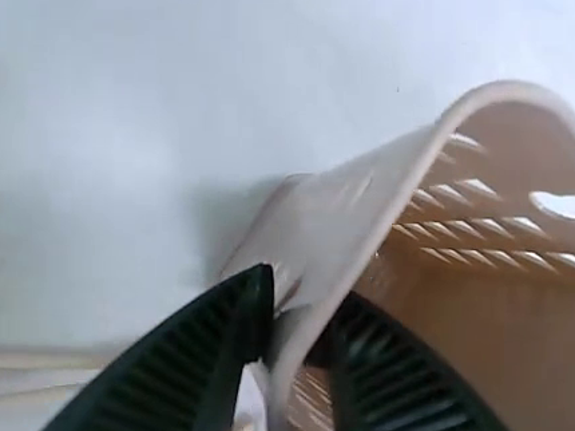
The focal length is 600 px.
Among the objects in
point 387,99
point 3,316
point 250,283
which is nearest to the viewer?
point 250,283

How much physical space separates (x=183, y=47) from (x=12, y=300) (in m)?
0.126

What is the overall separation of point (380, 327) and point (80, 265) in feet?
0.560

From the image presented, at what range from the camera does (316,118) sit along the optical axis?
0.276 metres

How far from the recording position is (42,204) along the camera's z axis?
0.251 meters

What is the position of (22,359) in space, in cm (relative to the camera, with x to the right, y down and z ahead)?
(-10.3, 5.6, 24.2)

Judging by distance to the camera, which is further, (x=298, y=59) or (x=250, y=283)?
(x=298, y=59)

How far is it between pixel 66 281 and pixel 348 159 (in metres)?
0.131

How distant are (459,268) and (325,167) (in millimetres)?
75

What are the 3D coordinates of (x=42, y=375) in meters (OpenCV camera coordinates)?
(-0.096, 0.063, 0.243)

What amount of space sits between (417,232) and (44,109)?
0.528 feet

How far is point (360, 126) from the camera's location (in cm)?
27.9

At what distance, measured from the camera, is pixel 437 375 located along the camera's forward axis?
99mm

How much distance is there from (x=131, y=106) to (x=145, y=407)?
190 mm

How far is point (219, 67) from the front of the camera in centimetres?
27.0

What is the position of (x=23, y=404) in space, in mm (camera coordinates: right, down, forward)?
(-102, 73, 241)

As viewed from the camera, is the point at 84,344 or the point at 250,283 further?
the point at 84,344

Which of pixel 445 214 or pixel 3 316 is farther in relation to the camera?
pixel 3 316

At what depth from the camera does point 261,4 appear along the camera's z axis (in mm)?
277

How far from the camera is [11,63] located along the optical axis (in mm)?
255

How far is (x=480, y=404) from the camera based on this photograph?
9.2 centimetres

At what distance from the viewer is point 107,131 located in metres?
0.259

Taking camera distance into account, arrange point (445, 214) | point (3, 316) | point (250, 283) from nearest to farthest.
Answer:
point (250, 283) < point (445, 214) < point (3, 316)
